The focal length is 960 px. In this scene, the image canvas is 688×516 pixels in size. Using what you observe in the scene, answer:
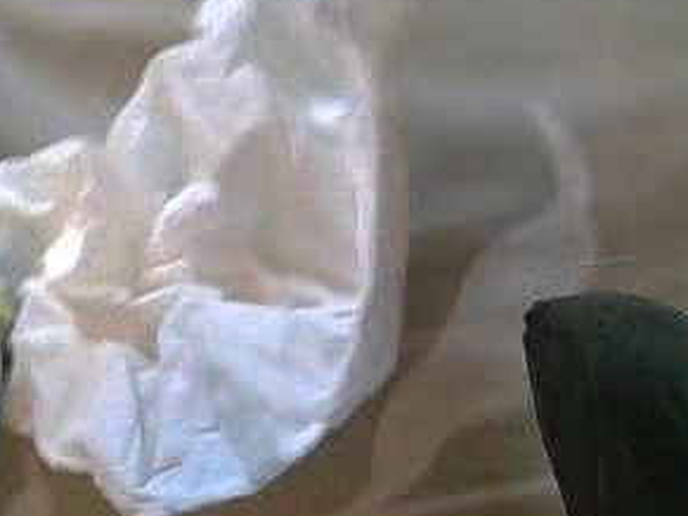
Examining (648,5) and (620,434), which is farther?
(648,5)

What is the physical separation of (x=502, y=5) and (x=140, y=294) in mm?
84

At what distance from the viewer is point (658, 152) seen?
0.159 metres

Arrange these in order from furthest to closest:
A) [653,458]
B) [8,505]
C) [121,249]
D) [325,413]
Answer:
[8,505], [121,249], [325,413], [653,458]

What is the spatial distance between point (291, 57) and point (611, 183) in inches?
2.48

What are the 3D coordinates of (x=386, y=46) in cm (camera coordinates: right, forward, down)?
(0.5, 12.3, -2.7)

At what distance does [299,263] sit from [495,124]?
0.058 metres

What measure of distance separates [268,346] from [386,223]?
2.1 cm

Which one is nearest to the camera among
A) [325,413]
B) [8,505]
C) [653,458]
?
[653,458]

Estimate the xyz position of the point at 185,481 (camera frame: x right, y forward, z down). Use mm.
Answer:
(-19, 108, 26)

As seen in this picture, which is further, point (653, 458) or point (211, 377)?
point (211, 377)

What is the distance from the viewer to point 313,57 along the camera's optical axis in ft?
0.394

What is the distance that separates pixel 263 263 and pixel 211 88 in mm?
24

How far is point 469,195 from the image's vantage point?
15.6 cm

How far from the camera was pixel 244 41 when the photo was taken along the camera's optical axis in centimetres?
12.1

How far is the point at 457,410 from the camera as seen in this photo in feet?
0.484

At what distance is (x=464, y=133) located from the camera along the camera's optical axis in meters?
0.159

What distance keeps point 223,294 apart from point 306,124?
0.023 meters

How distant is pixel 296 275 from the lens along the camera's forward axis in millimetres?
116

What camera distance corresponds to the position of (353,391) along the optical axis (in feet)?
0.355

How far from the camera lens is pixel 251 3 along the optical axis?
0.122 metres

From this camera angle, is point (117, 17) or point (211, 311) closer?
point (211, 311)

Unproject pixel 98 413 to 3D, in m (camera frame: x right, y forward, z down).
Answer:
(-0.032, 0.119, 0.020)
